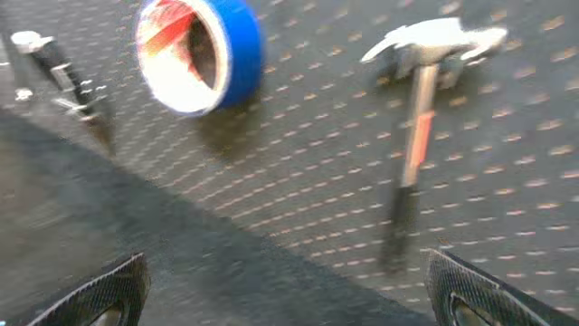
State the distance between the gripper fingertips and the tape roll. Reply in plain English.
From the fingertips, the distance to the tape roll comes to 23.0 centimetres.

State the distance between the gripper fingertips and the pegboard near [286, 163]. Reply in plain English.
From the fingertips, the distance to the pegboard comes to 18.0 centimetres.

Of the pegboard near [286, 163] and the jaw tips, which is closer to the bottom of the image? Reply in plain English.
The jaw tips are nearer the bottom of the image than the pegboard near [286, 163].

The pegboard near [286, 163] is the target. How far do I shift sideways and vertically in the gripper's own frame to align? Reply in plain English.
The in-plane displacement from the gripper axis to the pegboard near [286, 163] amounts to 0.5 centimetres to the left and 5.5 centimetres down.

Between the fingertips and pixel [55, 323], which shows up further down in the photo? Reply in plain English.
In the photo, pixel [55, 323] appears further down.

